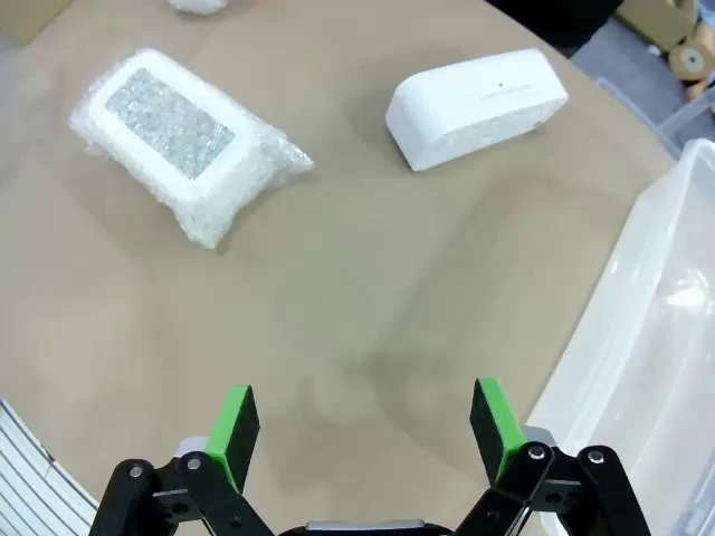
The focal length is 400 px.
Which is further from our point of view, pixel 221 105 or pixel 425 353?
pixel 425 353

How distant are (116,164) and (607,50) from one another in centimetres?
215.3

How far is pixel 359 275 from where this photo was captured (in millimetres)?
289

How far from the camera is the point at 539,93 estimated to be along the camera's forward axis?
0.834 feet

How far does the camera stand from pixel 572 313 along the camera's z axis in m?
0.301

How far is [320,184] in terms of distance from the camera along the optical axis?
0.298 m

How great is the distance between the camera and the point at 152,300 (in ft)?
0.890

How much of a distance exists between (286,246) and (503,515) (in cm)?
24.1

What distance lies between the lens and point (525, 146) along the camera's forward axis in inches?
12.73

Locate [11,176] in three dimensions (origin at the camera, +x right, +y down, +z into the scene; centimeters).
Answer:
(-32.3, -9.3, 27.3)

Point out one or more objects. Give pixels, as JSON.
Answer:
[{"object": "clear bin", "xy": [659, 336]}]

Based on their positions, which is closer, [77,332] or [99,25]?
[77,332]

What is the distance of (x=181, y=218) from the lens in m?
0.244

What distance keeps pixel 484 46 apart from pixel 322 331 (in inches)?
12.08

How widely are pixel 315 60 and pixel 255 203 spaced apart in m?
0.141

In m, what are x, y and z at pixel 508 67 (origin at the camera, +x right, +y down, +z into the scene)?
(0.109, -0.151, 0.254)

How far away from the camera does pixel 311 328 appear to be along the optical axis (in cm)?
28.0
